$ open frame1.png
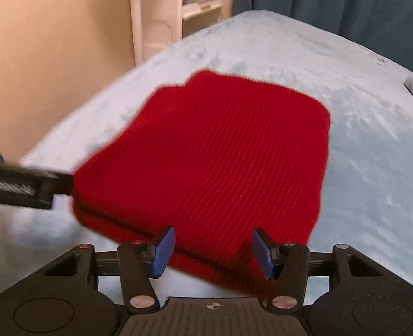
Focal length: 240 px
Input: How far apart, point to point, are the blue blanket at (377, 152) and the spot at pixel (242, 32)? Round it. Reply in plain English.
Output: The vector from the blue blanket at (377, 152) to the spot at pixel (242, 32) has a length of 0.66 meters.
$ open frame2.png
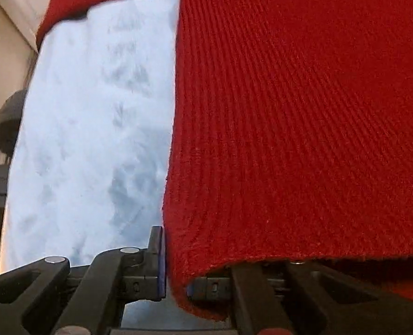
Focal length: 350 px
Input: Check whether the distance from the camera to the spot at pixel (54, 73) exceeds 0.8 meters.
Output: No.
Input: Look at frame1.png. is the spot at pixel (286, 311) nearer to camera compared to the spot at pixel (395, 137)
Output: Yes.
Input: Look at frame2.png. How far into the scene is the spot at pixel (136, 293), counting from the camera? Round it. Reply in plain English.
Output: Measured from the camera, the spot at pixel (136, 293) is 0.10 meters away.
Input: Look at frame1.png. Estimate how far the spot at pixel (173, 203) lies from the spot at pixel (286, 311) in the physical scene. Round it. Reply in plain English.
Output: The actual distance between the spot at pixel (286, 311) and the spot at pixel (173, 203) is close to 0.16 meters.
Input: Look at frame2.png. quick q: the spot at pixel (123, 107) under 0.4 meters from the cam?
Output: Yes.
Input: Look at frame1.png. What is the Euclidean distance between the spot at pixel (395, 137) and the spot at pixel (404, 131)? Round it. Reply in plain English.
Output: A straight line from the spot at pixel (395, 137) to the spot at pixel (404, 131) would be 0.08 meters long.
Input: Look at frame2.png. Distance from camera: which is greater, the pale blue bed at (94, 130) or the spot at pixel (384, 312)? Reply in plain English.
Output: Seen from the camera, of the pale blue bed at (94, 130) and the spot at pixel (384, 312) the further one is the pale blue bed at (94, 130).
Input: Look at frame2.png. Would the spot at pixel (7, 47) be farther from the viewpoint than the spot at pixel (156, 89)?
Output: Yes.
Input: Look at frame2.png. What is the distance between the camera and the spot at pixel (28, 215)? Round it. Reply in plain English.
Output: The spot at pixel (28, 215) lies at roughly 0.25 meters from the camera.
